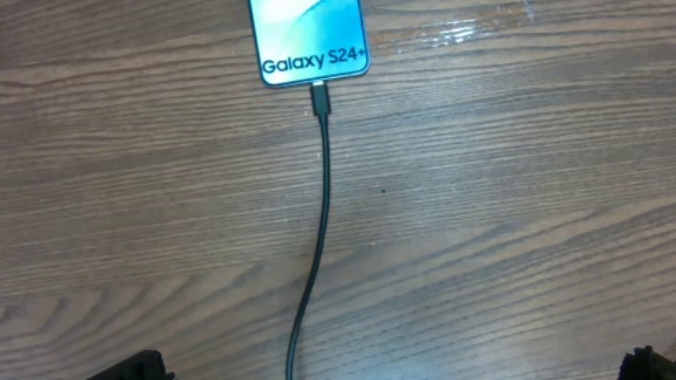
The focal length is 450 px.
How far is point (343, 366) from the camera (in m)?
0.326
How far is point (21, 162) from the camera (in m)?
0.308
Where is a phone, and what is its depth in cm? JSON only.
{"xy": [305, 4], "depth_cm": 29.7}
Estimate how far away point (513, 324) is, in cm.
32.7
